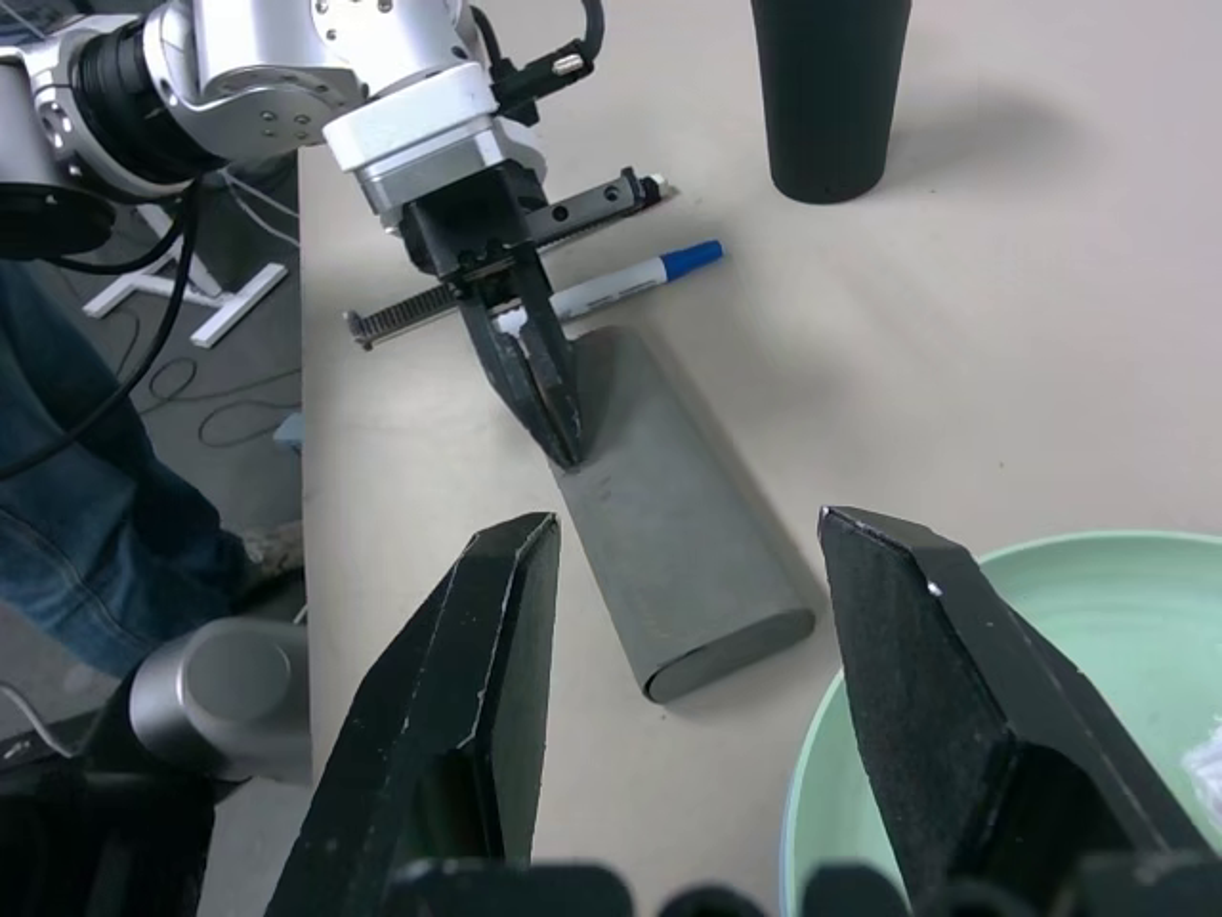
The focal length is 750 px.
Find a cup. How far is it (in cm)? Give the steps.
Position in the image: (831, 94)
Opposite edges: (764, 102), (894, 102)
Size in pixels = 894 − 764 = 130 px
True size ≈ 6.0 cm
Depth = focal length × true size / size in pixels = 750 × 6.0 / 130 = 34.6 cm
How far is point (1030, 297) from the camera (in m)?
0.318
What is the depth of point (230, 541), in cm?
101.2
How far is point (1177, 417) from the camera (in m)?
0.270
